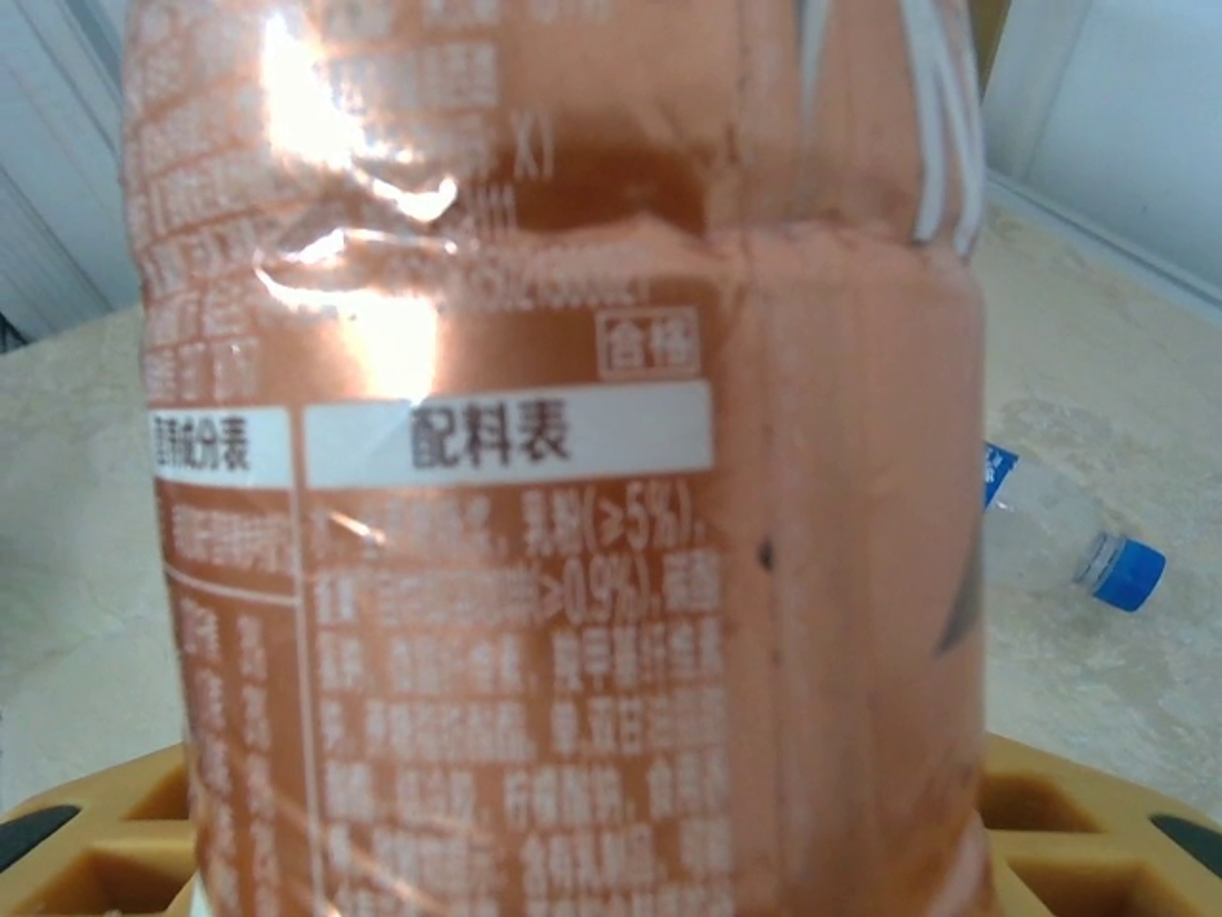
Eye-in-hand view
1. Would pulling the blue cap located at column 1135, row 574 toward the brownish bottle located at column 562, row 329 mean dragging it to the left in the image? Return JSON.
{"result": "yes"}
2. Suppose the brownish bottle located at column 562, row 329 and the blue cap located at column 1135, row 574 trade spots. Would the brownish bottle located at column 562, row 329 then be the one farther left in the image? Return JSON.
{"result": "no"}
3. If the gripper always grabs whichever remaining object is closest to the camera, would it grab the blue cap located at column 1135, row 574 earlier than the brownish bottle located at column 562, row 329? Return JSON.
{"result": "no"}
